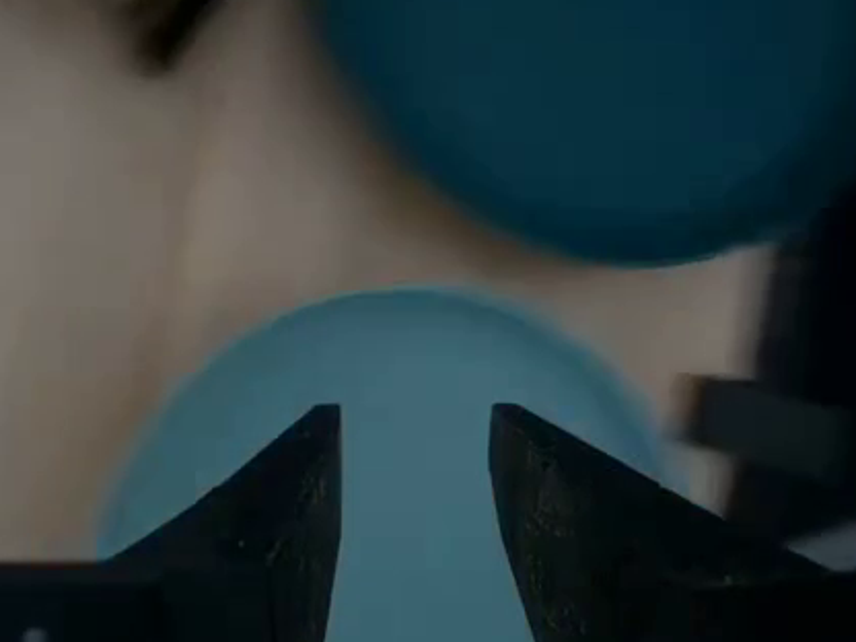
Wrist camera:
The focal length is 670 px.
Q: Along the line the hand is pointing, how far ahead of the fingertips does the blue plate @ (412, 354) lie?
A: Close to 9.8 centimetres.
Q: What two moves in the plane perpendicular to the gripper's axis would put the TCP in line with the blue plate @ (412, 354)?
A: It's 0.5 centimetres to the right and 2.6 centimetres down in the gripper's frame.
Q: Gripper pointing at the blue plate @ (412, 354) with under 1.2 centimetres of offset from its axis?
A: no
